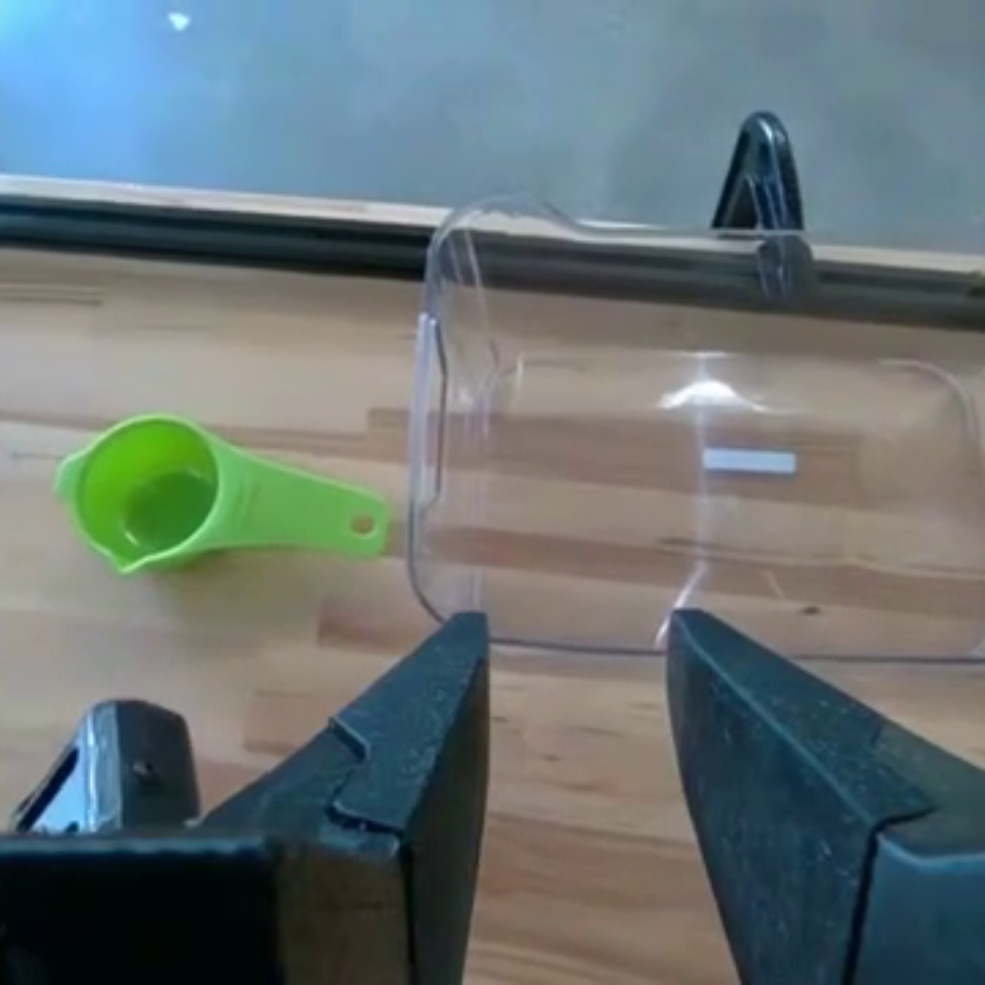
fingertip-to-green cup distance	33.7 cm
